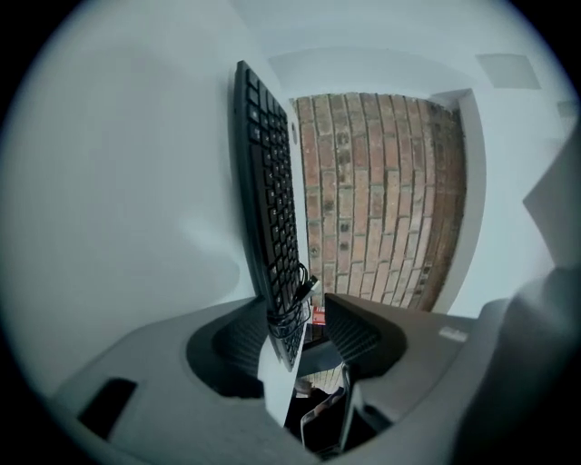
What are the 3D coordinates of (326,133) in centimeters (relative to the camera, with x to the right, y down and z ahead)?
(12.2, -35.4, 43.0)

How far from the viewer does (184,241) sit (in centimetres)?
7.3

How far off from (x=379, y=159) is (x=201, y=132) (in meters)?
0.543

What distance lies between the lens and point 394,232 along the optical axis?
47.8 cm

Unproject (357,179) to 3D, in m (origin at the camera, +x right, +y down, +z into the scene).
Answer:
(0.234, -0.189, 0.456)

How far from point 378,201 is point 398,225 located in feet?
0.453

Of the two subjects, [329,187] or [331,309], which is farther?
[329,187]

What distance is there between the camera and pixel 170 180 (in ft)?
0.204

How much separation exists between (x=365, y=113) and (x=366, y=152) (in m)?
0.156

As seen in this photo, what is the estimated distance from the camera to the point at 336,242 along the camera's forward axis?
0.540m

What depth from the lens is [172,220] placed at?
65 millimetres

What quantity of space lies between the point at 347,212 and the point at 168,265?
0.525 meters

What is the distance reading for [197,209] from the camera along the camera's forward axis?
0.083m

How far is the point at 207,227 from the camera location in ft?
0.300

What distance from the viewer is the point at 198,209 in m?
0.083

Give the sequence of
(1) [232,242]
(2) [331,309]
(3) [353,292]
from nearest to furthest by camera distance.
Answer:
(2) [331,309] < (1) [232,242] < (3) [353,292]

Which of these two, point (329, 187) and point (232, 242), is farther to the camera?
point (329, 187)

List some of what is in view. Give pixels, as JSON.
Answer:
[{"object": "keyboard", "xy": [268, 181]}]
